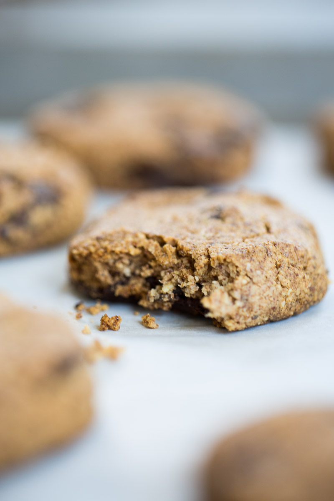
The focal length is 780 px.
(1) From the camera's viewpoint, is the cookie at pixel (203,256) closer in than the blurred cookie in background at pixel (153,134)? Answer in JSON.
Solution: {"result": true}
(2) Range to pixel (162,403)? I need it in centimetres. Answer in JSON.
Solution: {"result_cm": 13.9}
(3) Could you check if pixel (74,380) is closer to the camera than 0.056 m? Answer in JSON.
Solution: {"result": false}
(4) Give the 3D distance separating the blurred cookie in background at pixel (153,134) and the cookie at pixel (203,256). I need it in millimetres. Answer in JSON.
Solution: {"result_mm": 100}
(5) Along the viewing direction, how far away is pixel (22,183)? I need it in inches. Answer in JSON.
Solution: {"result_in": 7.8}
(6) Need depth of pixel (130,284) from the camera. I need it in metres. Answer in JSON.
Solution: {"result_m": 0.171}
